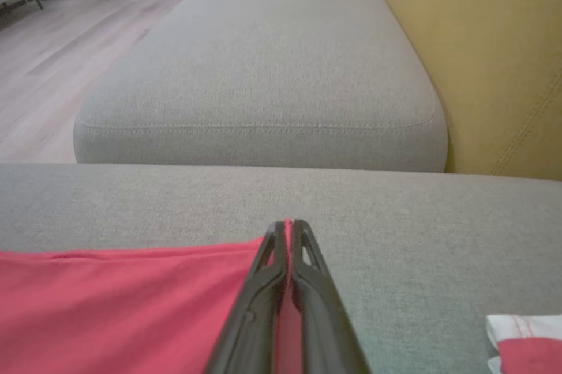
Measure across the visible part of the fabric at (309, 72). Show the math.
Real size ~ 48.9 cm
Endpoints: (115, 67), (426, 75)
Size in pixels = sqrt((426 - 115)**2 + (75 - 67)**2) = 311 px
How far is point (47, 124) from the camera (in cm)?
101.3
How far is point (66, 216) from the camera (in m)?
0.217
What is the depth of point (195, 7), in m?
0.608
